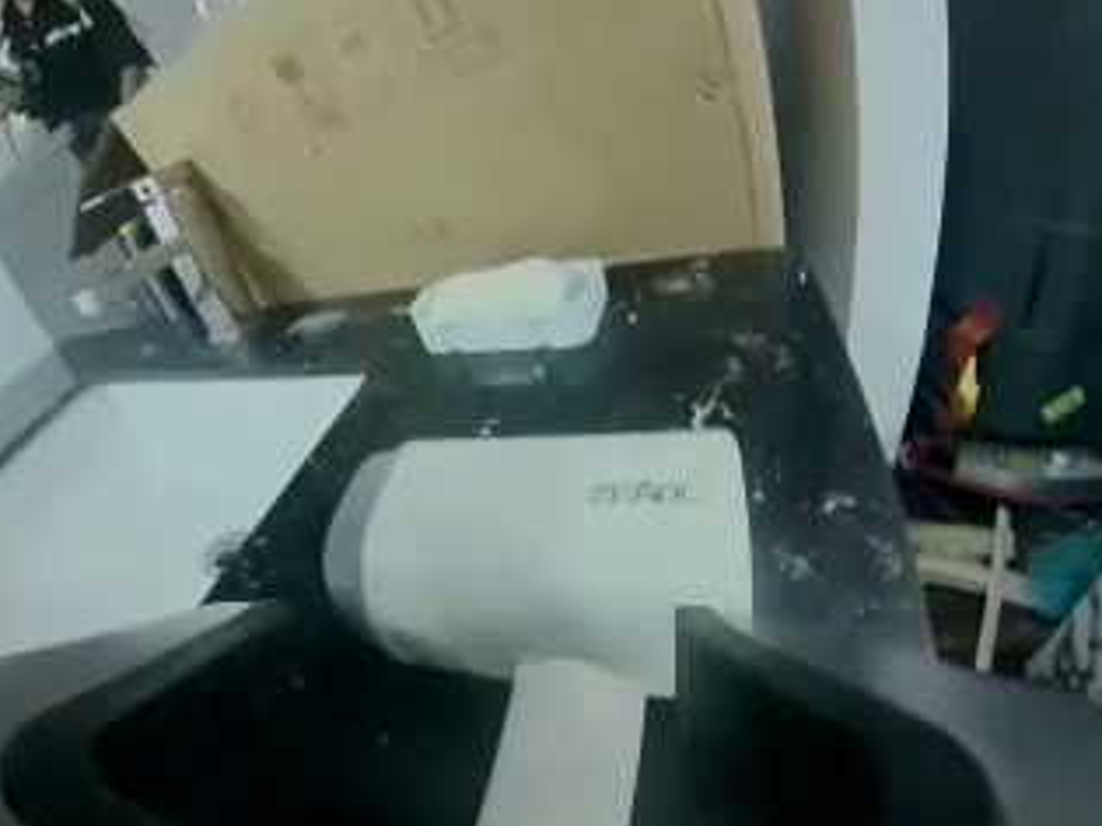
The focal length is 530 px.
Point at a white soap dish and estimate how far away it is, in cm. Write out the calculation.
Pixel: (505, 302)
Edge pixels: (411, 306), (603, 306)
Span in pixels = 603 - 411 = 192 px
True span ≈ 13.0 cm
Distance from the camera = focal length · true span / span in pixels = 530 · 13.0 / 192 = 35.9 cm
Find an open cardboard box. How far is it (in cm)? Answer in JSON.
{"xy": [477, 92], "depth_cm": 32.2}
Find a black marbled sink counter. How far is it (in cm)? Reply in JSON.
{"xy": [788, 390], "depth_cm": 22.9}
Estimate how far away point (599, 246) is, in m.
0.380
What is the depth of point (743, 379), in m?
0.245
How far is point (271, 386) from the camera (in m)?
0.404
